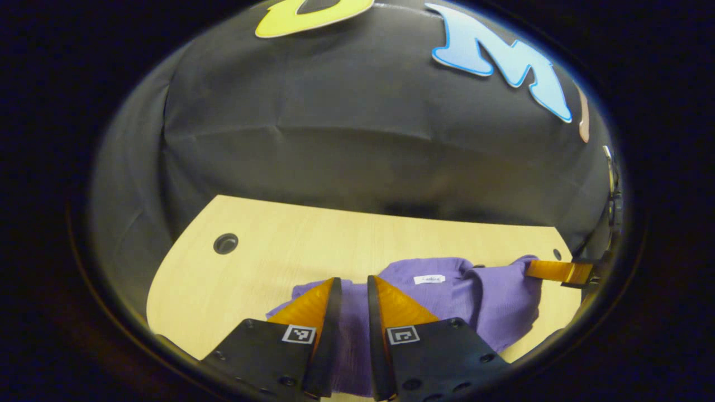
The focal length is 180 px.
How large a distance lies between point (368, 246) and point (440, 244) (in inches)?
5.74

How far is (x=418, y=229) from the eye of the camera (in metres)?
0.359

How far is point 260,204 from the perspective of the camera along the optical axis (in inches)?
15.73

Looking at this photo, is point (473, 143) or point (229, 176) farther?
point (229, 176)

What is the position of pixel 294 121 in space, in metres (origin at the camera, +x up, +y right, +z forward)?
(0.193, -0.126, 0.303)

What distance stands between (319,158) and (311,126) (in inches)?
2.97

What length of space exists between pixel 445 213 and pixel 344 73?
39.7 cm

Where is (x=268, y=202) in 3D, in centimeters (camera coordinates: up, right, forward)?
(1.0, -22.0, 40.4)

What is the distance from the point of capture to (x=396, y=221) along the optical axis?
376 millimetres

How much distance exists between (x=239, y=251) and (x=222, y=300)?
4.64 inches

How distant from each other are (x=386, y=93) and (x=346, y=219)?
28.8 cm

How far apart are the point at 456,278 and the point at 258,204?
1.502ft

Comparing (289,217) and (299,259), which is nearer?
(299,259)

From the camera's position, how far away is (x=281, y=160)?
36.3 centimetres

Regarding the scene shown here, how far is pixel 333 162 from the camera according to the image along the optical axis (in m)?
0.339

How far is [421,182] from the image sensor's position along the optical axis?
0.334 m

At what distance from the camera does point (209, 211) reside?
356mm

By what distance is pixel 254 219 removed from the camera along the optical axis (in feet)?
1.154

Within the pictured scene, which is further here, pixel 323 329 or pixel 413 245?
pixel 413 245

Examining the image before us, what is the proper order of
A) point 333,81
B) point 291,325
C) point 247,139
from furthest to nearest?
point 247,139 > point 333,81 > point 291,325

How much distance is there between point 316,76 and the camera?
240mm

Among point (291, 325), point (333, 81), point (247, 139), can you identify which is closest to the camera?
point (291, 325)

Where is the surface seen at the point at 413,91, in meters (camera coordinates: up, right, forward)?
(0.212, 0.090, 0.223)
